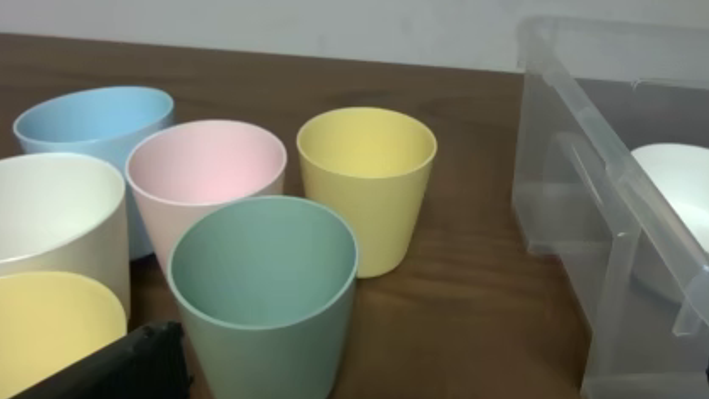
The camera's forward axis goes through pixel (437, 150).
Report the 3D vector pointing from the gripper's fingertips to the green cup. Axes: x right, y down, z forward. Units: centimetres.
[-8.5, 2.2, 17.3]
